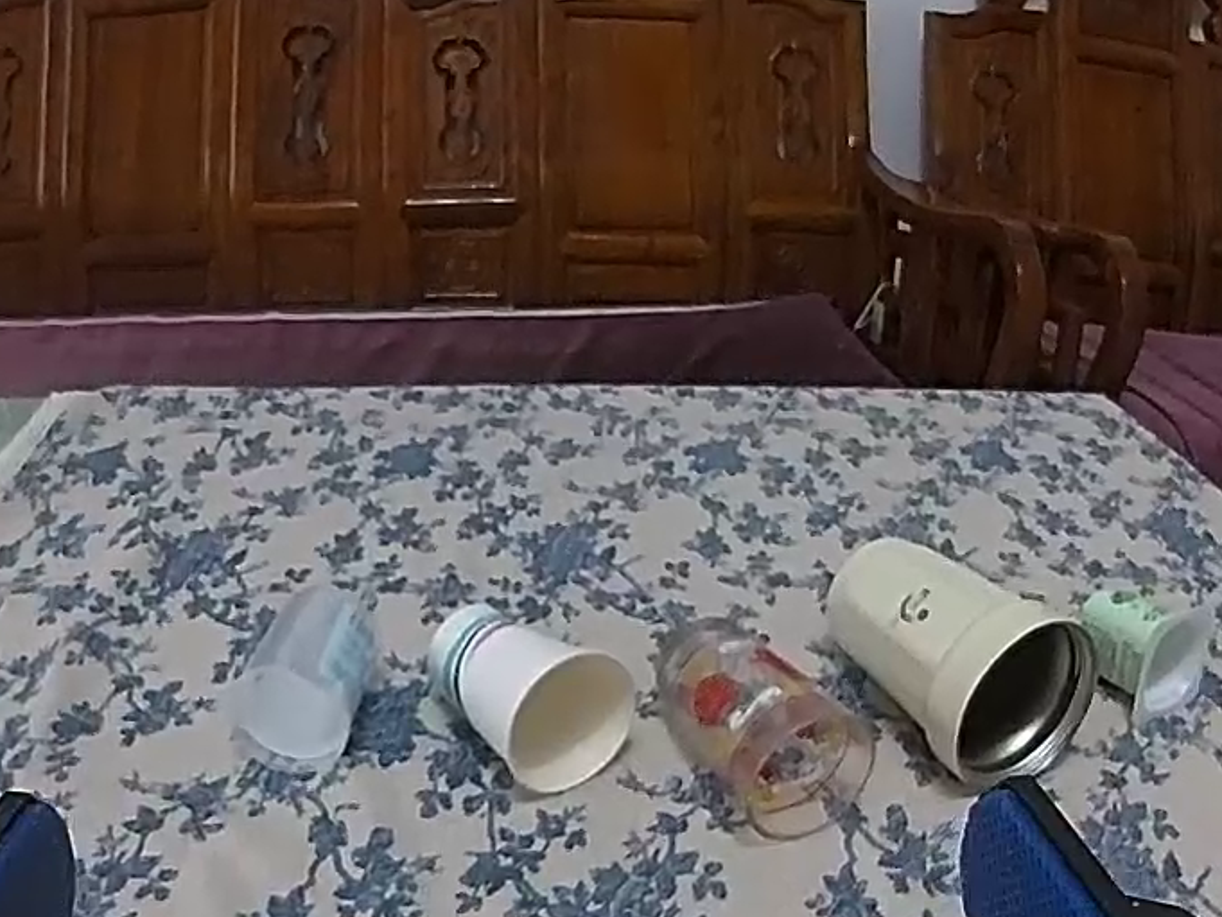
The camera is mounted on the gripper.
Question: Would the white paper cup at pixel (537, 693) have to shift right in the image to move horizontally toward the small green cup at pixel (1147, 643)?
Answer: Yes

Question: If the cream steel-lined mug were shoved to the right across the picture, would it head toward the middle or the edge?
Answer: The edge

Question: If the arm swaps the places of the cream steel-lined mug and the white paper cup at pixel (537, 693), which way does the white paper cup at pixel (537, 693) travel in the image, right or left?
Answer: Right

